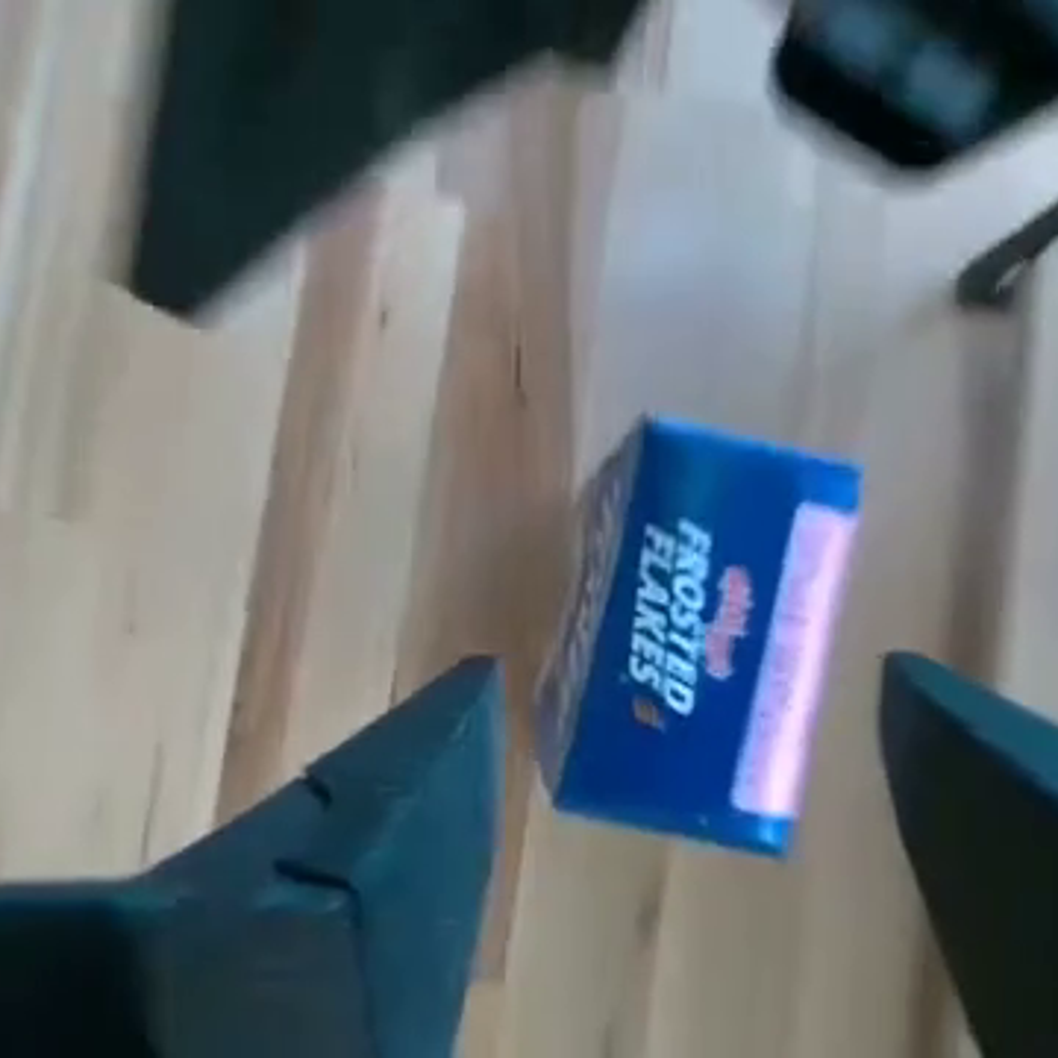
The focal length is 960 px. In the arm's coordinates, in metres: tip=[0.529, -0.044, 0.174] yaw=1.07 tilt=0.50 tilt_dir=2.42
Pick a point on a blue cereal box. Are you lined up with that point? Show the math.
Blue cereal box: pixel (703, 639)
Spot straight below the gripper: (642, 678)
Offset right in the picture ≈ 0.010 m
Offset up in the picture ≈ 0.007 m
Picture right, in the arm's axes = (cos(yaw), sin(yaw)) = (cos(1.07), sin(1.07)) = (0.480, 0.877)
Picture up, in the arm's axes = (-sin(yaw), cos(yaw)) = (-0.877, 0.480)
Move = offset right × picture right + offset up × picture up = 0.010 × (0.480, 0.877) + 0.007 × (-0.877, 0.480) = (-0.001, 0.012) m
New position = tip + move = (0.529, -0.044) + (-0.001, 0.012) = (0.528, -0.032) m
Distance to move = √((-0.001)² + 0.012²) = 0.012 m
Lined up (within 0.02 m)? 0.012 < 0.02, so yes
